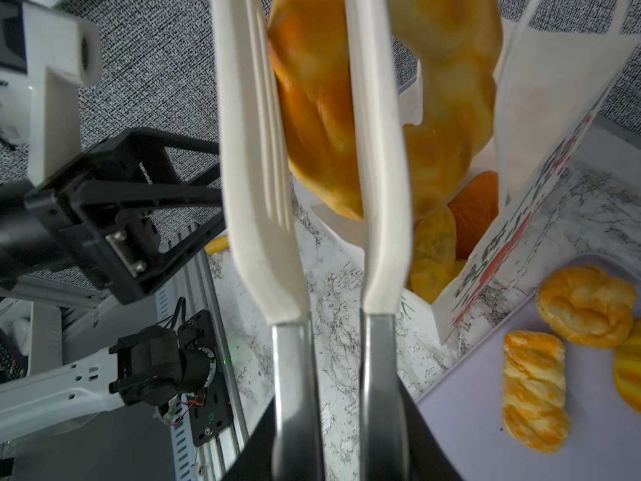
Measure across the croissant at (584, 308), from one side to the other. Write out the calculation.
Real size ≈ 8.5 cm
Edge pixels: (570, 341), (602, 270)
Size in pixels = √((602 - 570)² + (341 - 270)²) = 78 px
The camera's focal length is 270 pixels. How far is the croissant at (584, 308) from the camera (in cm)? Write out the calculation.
Distance from the camera = focal length · real size / size in pixels = 270 · 8.5 / 78 = 29.4 cm
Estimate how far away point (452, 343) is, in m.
0.372
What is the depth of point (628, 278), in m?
0.336
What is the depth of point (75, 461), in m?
0.495
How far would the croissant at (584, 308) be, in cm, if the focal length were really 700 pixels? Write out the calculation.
Distance from the camera = focal length · real size / size in pixels = 700 · 8.5 / 78 = 76.3 cm
